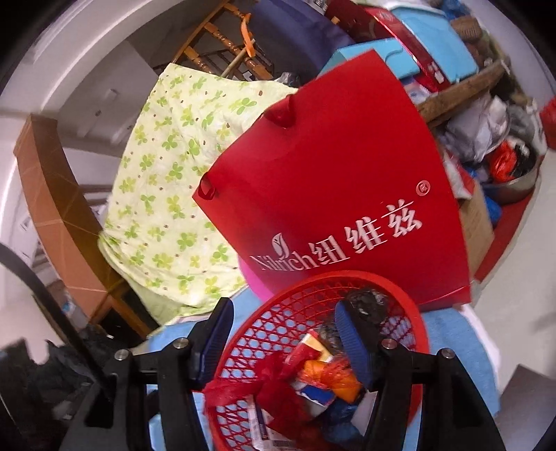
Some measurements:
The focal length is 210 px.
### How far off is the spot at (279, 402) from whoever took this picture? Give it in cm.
About 16.3cm from the camera.

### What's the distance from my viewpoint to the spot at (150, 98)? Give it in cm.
92.4cm or so.

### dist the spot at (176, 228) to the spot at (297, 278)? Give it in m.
0.982m

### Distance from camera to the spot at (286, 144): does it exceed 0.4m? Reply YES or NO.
NO

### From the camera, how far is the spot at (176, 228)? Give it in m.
The depth is 1.070m.

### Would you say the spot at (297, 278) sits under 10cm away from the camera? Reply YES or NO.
NO

